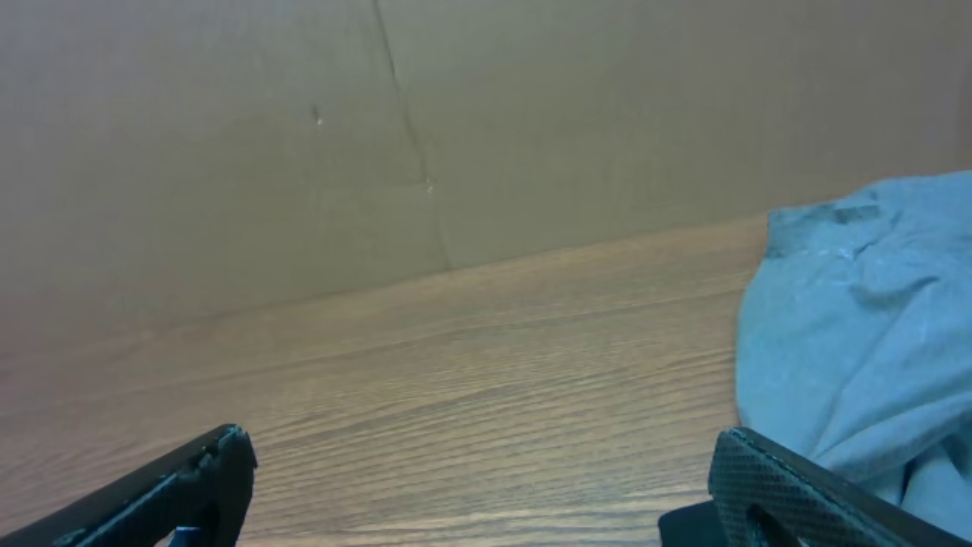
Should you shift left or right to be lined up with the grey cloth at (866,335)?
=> Right
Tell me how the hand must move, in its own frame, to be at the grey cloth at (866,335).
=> Right 0.243 m; down 0.094 m; forward 0.195 m
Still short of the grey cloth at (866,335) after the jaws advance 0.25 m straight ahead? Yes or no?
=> No
